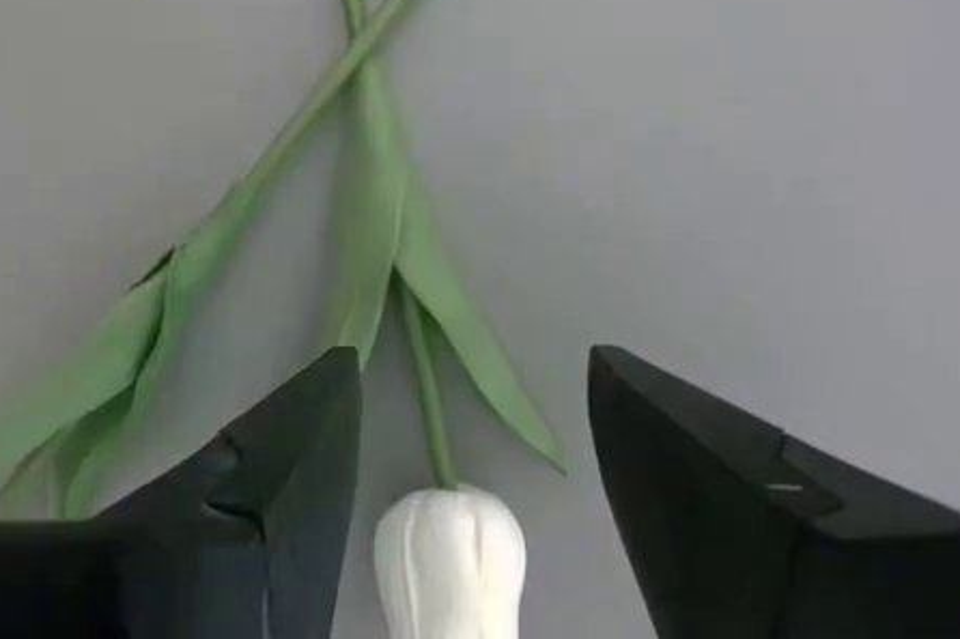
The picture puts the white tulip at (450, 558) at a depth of 5.6 inches.
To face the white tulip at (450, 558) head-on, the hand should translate 0.1 inches to the left and 2.1 inches down.
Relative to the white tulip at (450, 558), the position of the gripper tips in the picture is higher.
